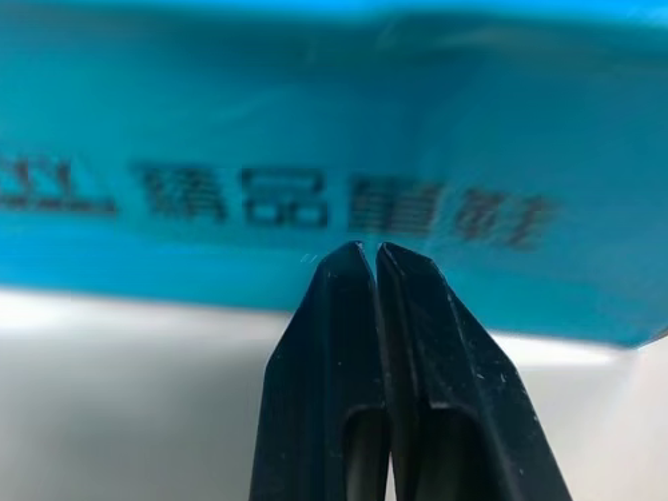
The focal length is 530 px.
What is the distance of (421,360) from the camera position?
2.62 inches

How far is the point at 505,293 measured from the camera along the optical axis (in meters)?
0.104

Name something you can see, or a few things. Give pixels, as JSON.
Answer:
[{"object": "blue side wall", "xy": [299, 112]}]

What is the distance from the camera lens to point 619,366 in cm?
11.5

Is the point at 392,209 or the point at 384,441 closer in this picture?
the point at 384,441

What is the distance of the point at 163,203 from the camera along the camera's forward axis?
3.54 inches

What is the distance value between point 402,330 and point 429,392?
0.45 inches

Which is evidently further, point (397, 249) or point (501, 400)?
point (397, 249)

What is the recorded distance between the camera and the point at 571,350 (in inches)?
4.53

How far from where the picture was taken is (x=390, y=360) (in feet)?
0.232

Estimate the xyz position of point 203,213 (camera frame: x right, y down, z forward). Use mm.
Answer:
(-23, -7, 92)

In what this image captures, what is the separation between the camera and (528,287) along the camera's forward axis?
0.102m

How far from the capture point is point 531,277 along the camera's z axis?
99 mm

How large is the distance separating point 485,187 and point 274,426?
0.153 feet

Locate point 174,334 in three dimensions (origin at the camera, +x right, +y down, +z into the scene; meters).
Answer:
(-0.035, 0.019, 0.116)
